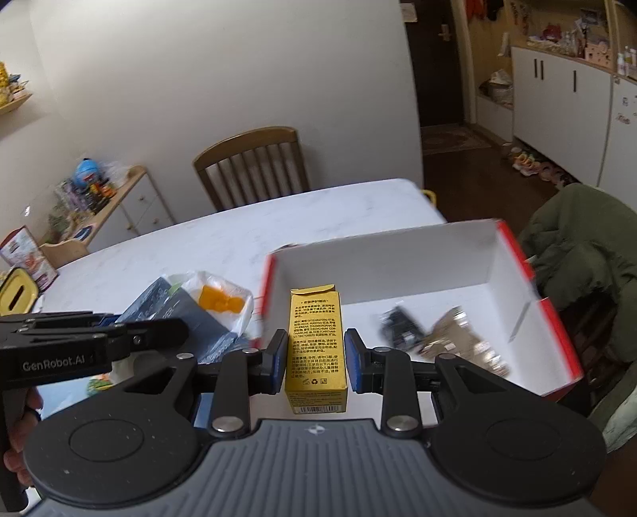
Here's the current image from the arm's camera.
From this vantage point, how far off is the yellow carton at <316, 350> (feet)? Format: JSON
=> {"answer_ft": 0.5}
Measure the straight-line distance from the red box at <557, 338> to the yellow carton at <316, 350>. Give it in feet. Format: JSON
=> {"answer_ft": 0.7}
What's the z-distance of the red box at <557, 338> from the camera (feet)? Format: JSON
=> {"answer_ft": 0.6}
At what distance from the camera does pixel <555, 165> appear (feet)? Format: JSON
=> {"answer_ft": 5.2}
